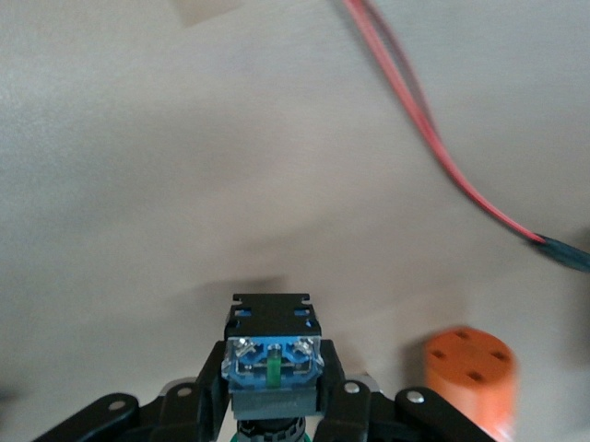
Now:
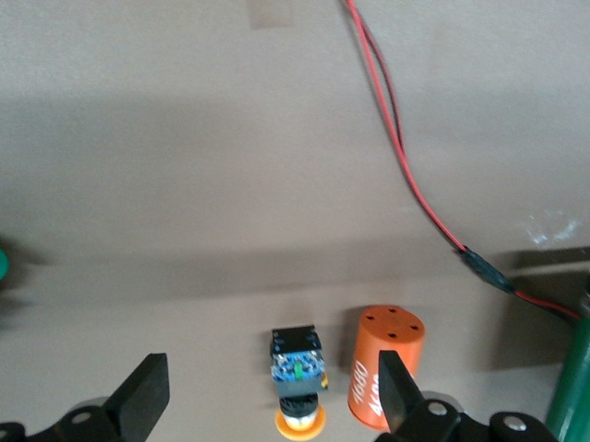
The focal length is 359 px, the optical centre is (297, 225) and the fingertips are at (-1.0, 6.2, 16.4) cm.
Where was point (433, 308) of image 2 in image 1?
[513, 317]
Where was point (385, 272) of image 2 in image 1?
[441, 279]
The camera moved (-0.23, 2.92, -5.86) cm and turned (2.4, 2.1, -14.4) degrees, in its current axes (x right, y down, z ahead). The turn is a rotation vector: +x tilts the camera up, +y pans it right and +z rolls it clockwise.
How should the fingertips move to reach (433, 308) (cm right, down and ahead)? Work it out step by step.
In image 1: (513, 317)
Lens distortion: small
With the camera's turn undone = (513, 317) rotated by (-2.4, -2.1, 14.4) degrees = (467, 380)
Parallax in y = 380 - 308 = 72 px
Pixels from centre = 380 - 225 = 155 px
Depth = (focal length * move down - pixels from centre * move ahead) / parallax = (359 * 2.92 - 155 * (-5.86)) / 72 = (1048.28 - (-908.3)) / 72 = 1956.58 / 72 = 27.2 cm
Right of the camera = (x - centre x) * depth / focal length = (433 - 297) * 27.2 / 359 = 10.3 cm
Down from the camera = (y - centre y) * depth / focal length = (308 - 225) * 27.2 / 359 = 6.3 cm
Offset = (right, down, depth) - fingertips = (10.3, 6.3, 27.2) - (-1.0, 6.2, 16.4) = (11.3, 0.1, 10.8) cm
If I closed now, would that point be between the fingertips? no
